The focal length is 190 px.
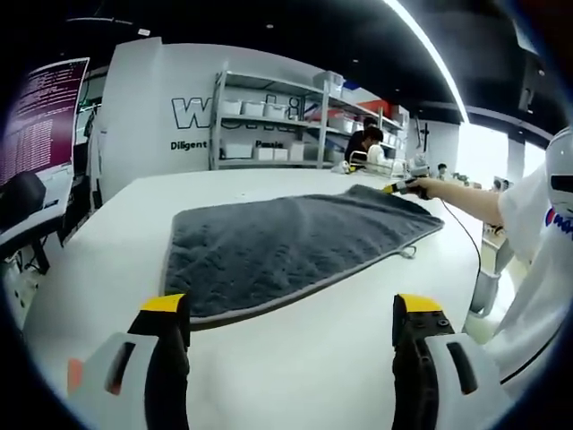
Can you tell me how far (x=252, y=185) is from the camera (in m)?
0.694

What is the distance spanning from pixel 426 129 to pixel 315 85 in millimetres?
1973

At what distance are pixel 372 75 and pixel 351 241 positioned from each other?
4.274 meters

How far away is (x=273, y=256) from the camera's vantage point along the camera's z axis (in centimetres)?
25.5

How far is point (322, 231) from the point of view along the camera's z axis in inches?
13.55

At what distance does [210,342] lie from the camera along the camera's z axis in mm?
126

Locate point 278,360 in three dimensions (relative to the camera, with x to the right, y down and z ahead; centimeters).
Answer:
(-0.9, 11.7, 12.0)

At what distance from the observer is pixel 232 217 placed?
0.379 metres

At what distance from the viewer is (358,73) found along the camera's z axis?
2897 millimetres

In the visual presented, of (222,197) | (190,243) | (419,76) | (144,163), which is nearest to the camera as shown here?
(190,243)

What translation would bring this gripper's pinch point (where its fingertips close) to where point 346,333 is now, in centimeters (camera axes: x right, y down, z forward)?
(5.6, 6.1, 2.3)

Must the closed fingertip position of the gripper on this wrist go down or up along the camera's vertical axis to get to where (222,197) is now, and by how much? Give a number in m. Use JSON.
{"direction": "up", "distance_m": 0.101}

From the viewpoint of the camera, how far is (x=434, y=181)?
1.503 ft

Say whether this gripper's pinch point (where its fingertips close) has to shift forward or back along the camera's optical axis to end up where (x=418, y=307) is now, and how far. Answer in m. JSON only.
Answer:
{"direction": "back", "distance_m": 0.048}

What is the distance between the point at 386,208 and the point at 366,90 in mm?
4706

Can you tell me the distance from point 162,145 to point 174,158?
0.850 feet

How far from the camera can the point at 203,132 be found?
2298 mm

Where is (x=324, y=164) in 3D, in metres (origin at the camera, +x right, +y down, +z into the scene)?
(0.532, -0.767, 2.790)

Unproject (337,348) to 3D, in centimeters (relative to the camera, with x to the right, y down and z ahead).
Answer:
(4.2, 11.7, 13.2)

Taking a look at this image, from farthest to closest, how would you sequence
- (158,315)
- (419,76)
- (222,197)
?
(419,76) → (222,197) → (158,315)

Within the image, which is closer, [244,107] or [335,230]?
[335,230]

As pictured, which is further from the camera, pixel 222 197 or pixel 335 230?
pixel 222 197

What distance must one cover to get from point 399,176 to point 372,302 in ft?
4.623

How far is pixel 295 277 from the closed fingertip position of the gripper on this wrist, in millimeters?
96

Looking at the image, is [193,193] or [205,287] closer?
[205,287]

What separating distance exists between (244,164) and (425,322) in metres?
2.486

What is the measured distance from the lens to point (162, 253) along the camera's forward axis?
0.784 feet
